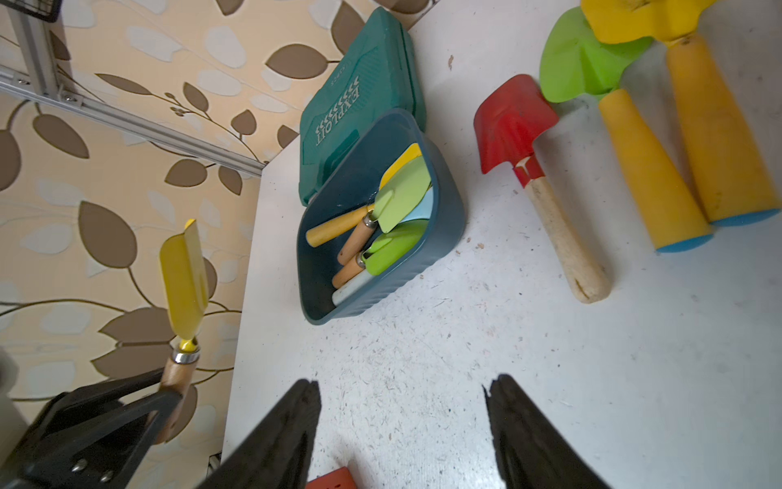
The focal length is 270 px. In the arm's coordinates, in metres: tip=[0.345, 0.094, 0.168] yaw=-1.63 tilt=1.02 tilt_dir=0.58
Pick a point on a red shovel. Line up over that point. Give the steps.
Red shovel: pixel (514, 116)
Where the gripper would land: (547, 359)
Offset right in the image ~ 0.008 m, ignoring height (the point only appears left of the landing spot because of the viewpoint)
Offset up in the image ~ 0.180 m
Image right, in the arm's axes = (cos(yaw), sin(yaw)) = (cos(-1.63), sin(-1.63)) = (-0.059, -0.998)
Image up, in the arm's axes = (-sin(yaw), cos(yaw)) = (0.998, -0.059)
Move = offset right * image right + offset up * image up = 0.008 * (-0.059, -0.998) + 0.180 * (0.998, -0.059) = (0.179, -0.019) m
Target = tip + move = (0.345, 0.094) + (0.179, -0.019) = (0.524, 0.075) m
Length of the move = sqrt(0.179**2 + (-0.019)**2) = 0.180 m
Lined up before the move (within 0.02 m)? 0.180 >= 0.02, so no
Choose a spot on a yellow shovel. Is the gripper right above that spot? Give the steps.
Yellow shovel: pixel (180, 252)
Where the gripper would land: (547, 359)
Offset right in the image ~ -0.223 m
Offset up in the image ~ 0.078 m
Image right, in the arm's axes = (cos(yaw), sin(yaw)) = (cos(-1.63), sin(-1.63)) = (-0.059, -0.998)
Image up, in the arm's axes = (-sin(yaw), cos(yaw)) = (0.998, -0.059)
Move = offset right * image right + offset up * image up = -0.223 * (-0.059, -0.998) + 0.078 * (0.998, -0.059) = (0.091, 0.218) m
Target = tip + move = (0.345, 0.094) + (0.091, 0.218) = (0.436, 0.312) m
Length of the move = sqrt(0.091**2 + 0.218**2) = 0.236 m
Lined up (within 0.02 m)? 0.236 >= 0.02, so no
